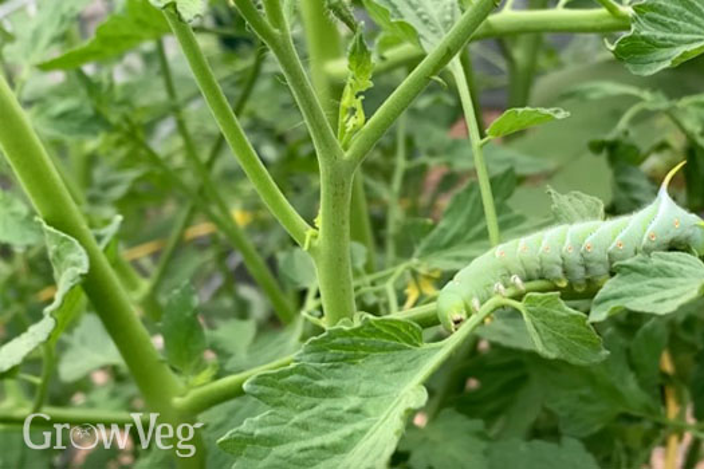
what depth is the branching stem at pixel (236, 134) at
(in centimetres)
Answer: 39
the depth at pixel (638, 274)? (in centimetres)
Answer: 36
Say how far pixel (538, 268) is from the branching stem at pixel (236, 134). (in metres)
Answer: 0.10
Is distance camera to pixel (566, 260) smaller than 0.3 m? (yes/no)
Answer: no
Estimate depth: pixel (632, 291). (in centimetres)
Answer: 36
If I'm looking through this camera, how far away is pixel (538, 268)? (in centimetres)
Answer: 42
